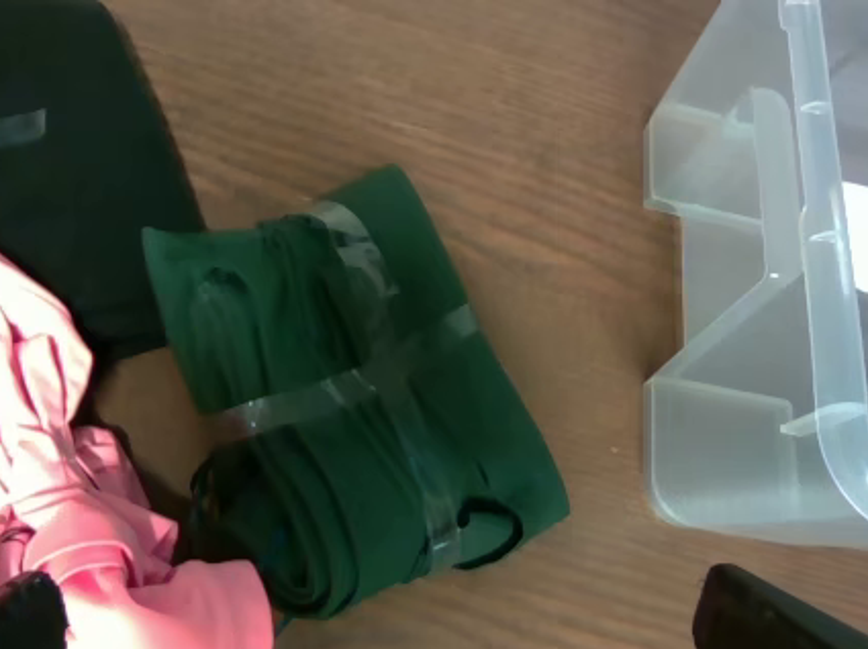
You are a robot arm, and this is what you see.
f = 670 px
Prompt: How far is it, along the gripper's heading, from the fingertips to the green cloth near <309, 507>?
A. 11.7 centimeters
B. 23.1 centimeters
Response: A. 11.7 centimeters

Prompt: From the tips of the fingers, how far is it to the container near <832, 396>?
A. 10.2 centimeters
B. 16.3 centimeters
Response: B. 16.3 centimeters

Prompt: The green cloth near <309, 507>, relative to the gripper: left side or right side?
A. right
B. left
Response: B. left

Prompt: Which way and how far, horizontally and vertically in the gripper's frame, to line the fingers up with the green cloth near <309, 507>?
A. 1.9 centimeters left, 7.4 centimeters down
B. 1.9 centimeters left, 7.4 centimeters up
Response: A. 1.9 centimeters left, 7.4 centimeters down

